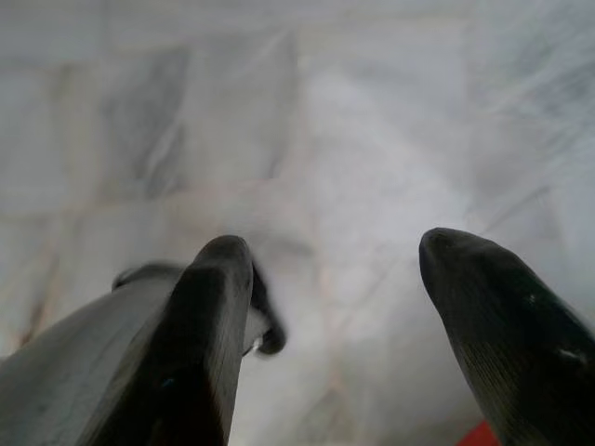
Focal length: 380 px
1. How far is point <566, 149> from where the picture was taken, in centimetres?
62.1 cm.
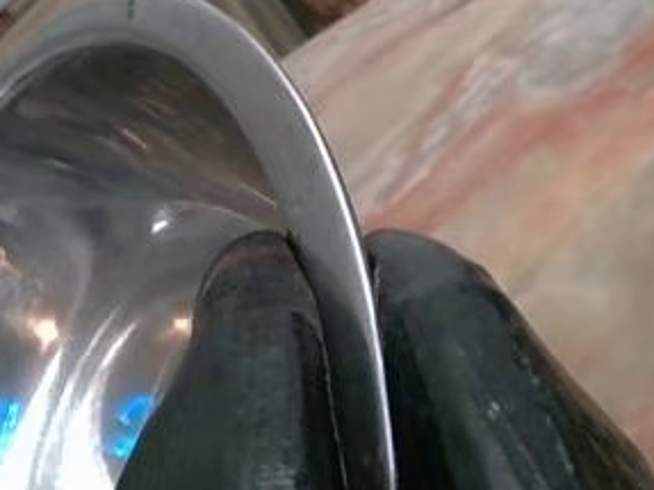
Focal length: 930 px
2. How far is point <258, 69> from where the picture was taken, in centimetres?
9.9 cm.
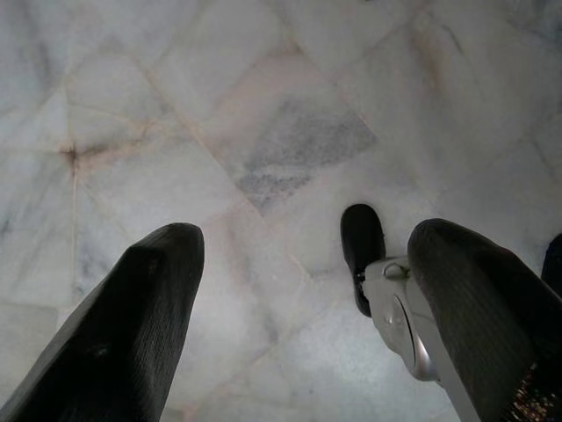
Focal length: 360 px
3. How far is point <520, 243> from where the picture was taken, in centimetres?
62.6 cm.
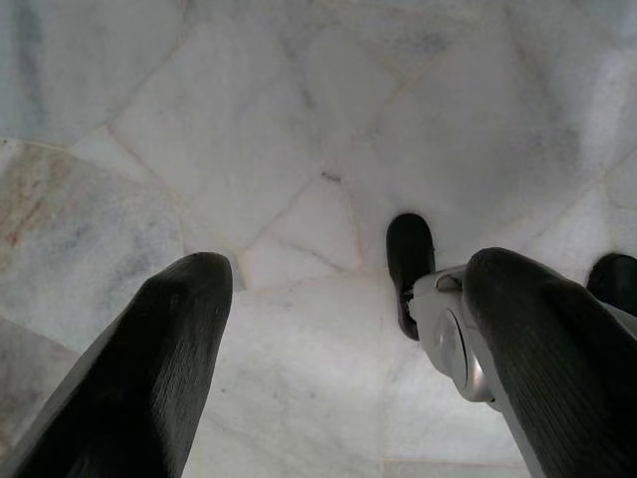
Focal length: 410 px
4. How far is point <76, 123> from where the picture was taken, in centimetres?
69.7 cm.
